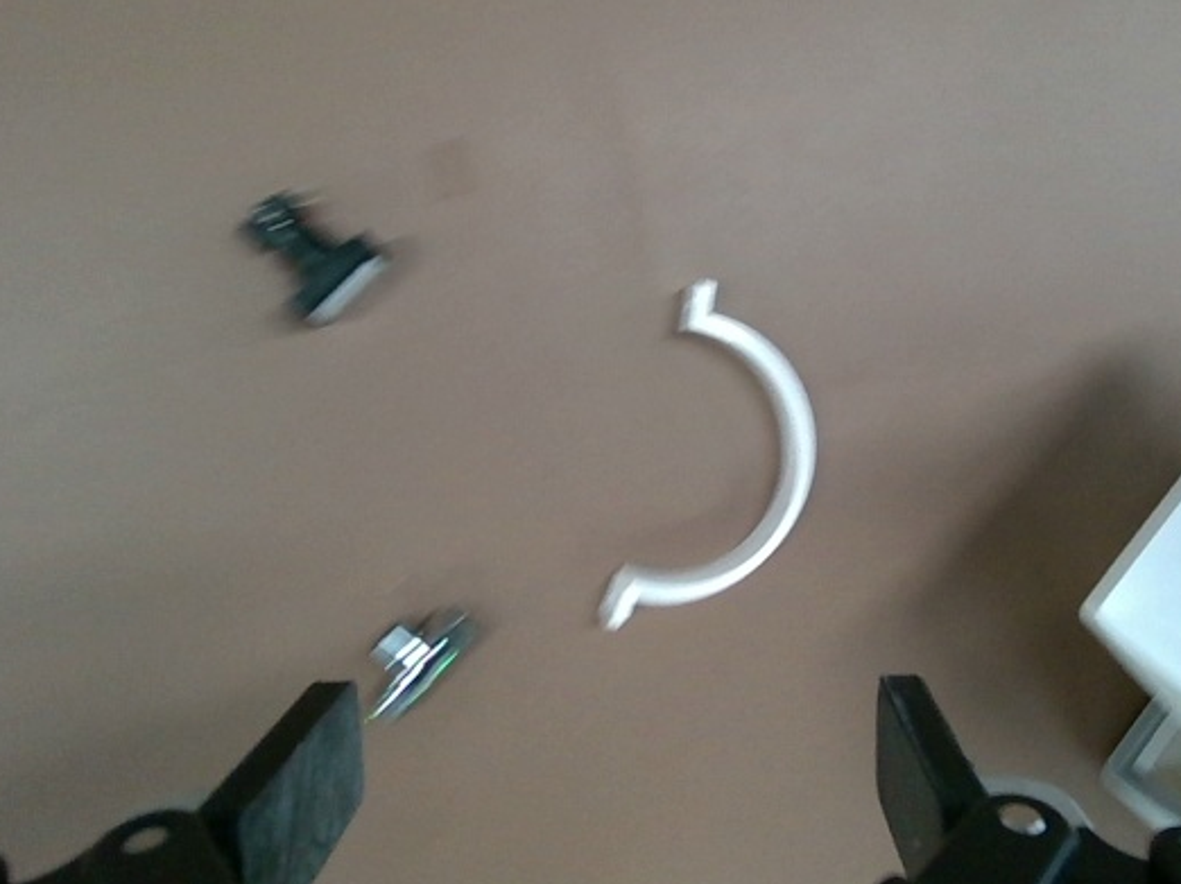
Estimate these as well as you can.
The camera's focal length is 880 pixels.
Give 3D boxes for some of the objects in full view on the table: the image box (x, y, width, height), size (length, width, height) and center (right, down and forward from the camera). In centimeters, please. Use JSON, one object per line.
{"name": "black plastic part", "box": [244, 192, 141, 129], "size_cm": [6.0, 4.9, 2.9], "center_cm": [-14.3, -9.8, 44.8]}
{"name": "white curved handle", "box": [600, 280, 217, 351], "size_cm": [19.6, 10.1, 1.8], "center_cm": [7.7, 1.6, 50.3]}

